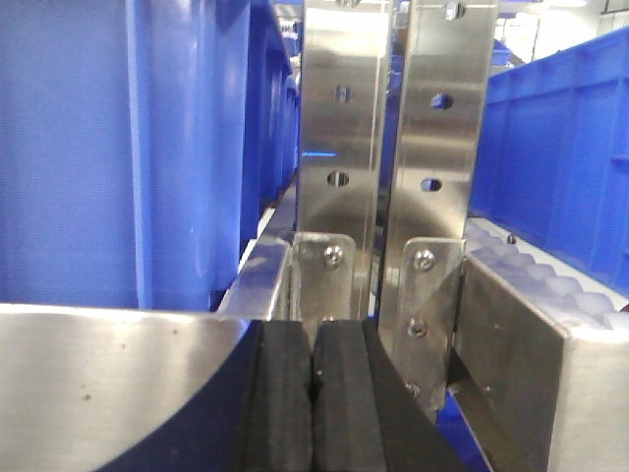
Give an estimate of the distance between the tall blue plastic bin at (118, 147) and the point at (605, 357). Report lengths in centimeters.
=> 21.0 cm
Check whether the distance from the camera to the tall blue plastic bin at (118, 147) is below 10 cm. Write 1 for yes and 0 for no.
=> 0
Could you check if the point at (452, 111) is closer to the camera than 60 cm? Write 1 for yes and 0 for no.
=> 1
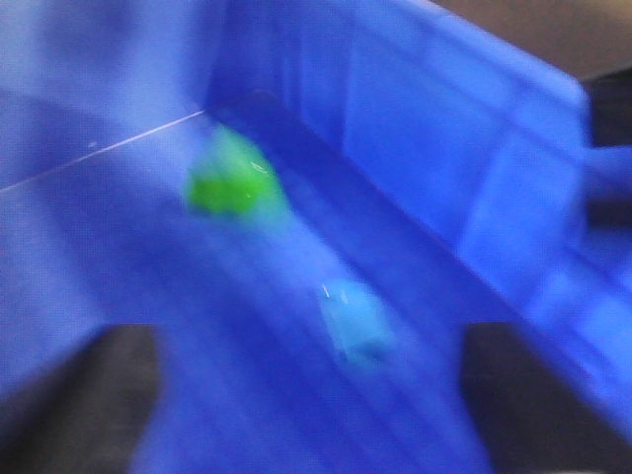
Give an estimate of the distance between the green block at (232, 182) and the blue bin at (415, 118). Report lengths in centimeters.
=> 14.2 cm
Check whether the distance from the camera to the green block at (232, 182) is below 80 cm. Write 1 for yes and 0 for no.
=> 1
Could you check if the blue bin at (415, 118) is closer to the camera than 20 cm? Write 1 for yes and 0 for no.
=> 0
